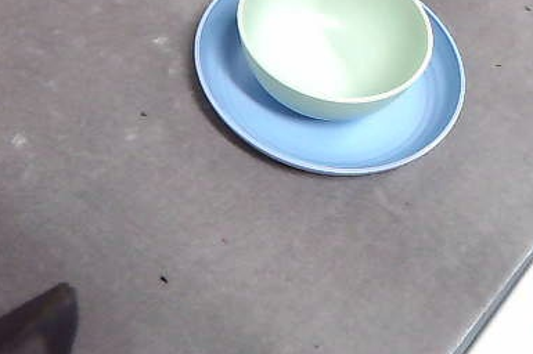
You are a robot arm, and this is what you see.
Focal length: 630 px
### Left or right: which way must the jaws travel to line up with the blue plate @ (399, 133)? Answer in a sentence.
Relative to my fingers, the blue plate is on my right.

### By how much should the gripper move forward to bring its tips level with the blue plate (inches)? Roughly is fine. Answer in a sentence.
The forward distance from the fingertips along the tool axis to the blue plate is 13 inches.

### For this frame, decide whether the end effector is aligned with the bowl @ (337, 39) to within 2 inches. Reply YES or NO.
YES

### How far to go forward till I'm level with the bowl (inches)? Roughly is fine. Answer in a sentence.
The bowl lies ahead of the gripper tips, along the gripper axis, by 15 inches.

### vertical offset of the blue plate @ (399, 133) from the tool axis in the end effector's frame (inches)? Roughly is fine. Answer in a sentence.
For the arm to point straight at the blue plate @ (399, 133), its up/down shift in gripper coordinates is 3 inches down.

